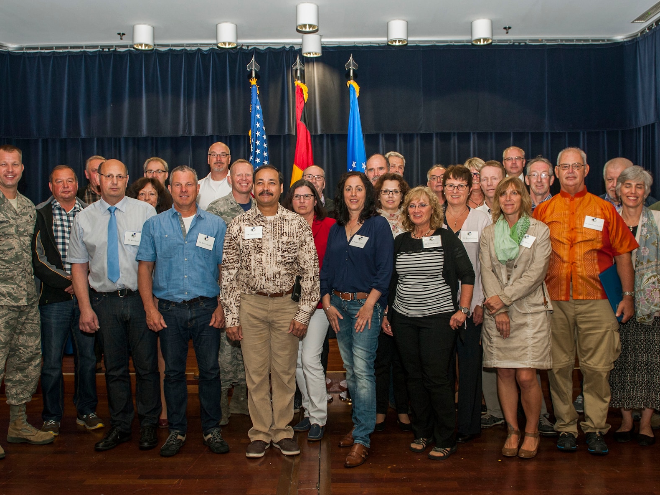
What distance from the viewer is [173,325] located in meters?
3.19

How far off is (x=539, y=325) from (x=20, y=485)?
2.90 metres

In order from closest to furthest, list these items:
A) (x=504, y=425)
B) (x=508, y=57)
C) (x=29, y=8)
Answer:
(x=504, y=425)
(x=29, y=8)
(x=508, y=57)

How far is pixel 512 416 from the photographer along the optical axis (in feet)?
10.4

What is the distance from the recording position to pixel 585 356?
10.5 feet

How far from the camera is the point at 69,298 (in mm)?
3570

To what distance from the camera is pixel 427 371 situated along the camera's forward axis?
306cm

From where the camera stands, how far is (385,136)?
6.62m

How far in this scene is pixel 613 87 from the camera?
21.0 ft

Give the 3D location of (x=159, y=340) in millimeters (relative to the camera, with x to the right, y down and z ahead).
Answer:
(-1085, 591, 3480)

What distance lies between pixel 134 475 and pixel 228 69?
15.8ft

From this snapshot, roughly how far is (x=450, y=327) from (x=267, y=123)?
4.13 m

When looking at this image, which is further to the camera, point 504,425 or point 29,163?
point 29,163

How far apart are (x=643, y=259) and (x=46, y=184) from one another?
6.36m

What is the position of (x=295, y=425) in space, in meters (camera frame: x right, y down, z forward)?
(-0.23, 1.17, 3.59)

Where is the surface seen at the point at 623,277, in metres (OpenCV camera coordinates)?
(1.72, 0.17, 3.21)

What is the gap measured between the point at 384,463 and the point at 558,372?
115cm

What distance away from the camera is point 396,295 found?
10.4 feet

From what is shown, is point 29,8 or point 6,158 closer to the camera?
point 6,158

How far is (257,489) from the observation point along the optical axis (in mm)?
2754

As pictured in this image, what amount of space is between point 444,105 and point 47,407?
508 centimetres

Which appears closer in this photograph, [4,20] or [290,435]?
[290,435]

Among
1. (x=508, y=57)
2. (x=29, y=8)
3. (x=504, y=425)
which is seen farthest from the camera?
(x=508, y=57)
